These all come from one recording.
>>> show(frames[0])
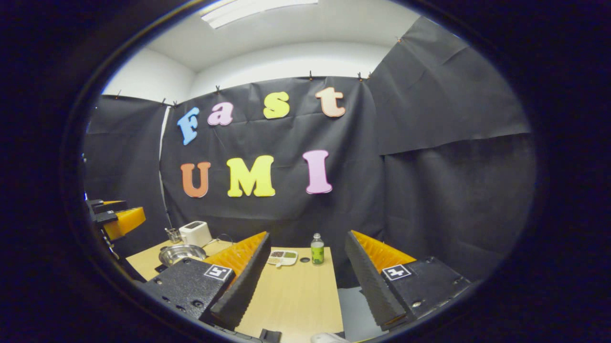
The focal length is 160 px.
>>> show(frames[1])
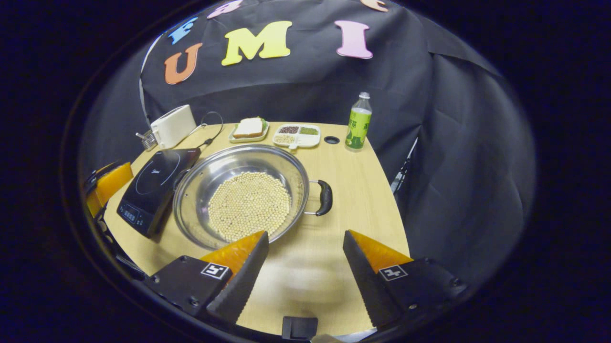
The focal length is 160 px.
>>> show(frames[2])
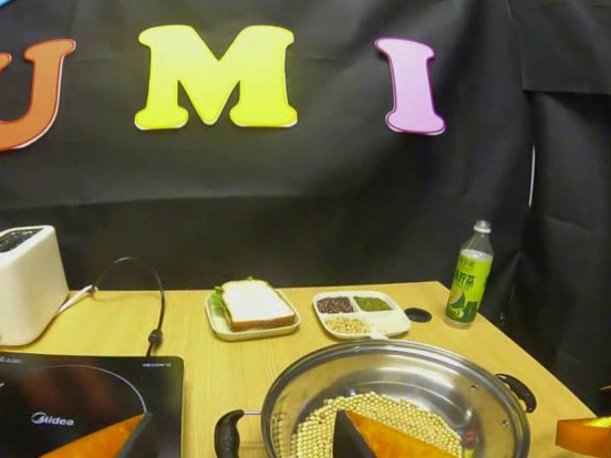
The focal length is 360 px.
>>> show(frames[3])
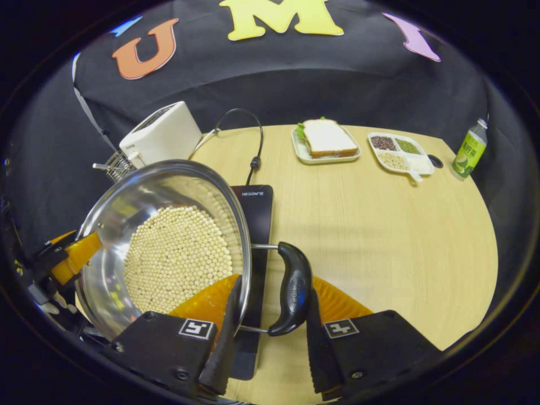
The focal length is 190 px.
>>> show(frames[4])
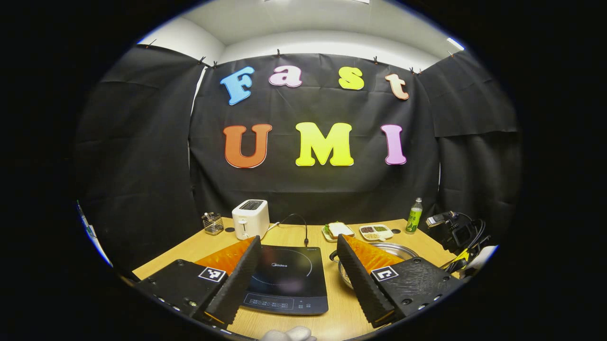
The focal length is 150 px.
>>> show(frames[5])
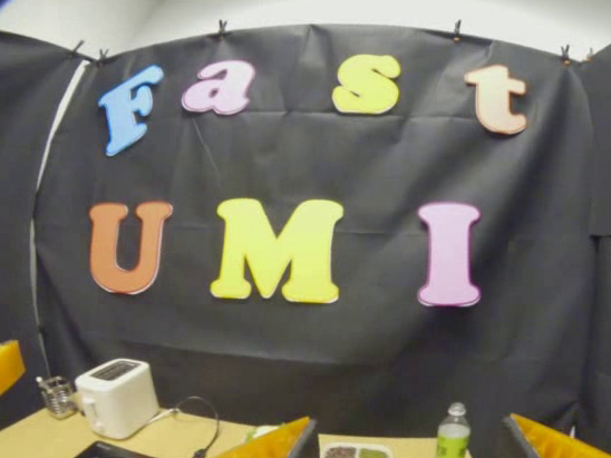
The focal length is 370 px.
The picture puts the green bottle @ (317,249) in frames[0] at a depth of 62 cm.
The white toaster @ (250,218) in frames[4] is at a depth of 55 cm.
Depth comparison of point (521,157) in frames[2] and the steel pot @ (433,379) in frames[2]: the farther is point (521,157) in frames[2].
